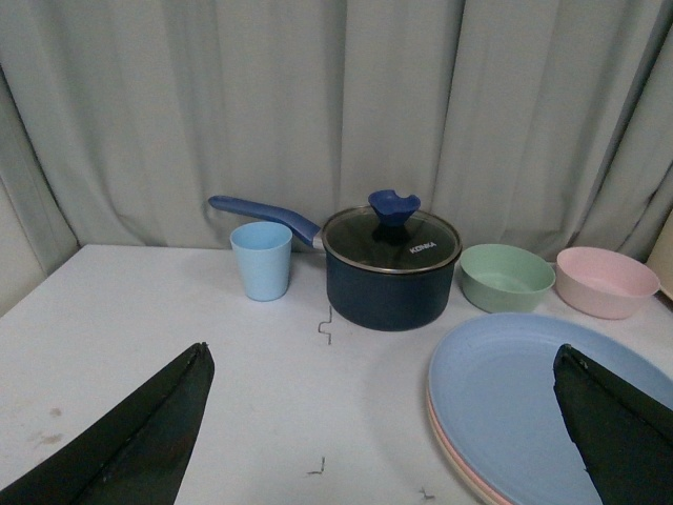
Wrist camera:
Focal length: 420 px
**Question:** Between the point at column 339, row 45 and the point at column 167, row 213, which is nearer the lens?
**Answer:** point at column 339, row 45

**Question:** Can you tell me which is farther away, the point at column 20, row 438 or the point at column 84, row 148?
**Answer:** point at column 84, row 148

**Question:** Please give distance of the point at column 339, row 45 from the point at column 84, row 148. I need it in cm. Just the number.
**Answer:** 35.4

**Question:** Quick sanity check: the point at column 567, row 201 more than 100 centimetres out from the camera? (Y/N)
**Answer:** N.

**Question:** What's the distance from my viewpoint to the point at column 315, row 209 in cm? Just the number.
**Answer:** 59.2

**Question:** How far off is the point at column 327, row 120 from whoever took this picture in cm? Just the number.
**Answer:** 51.8

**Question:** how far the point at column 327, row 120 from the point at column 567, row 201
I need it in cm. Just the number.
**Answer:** 35.1

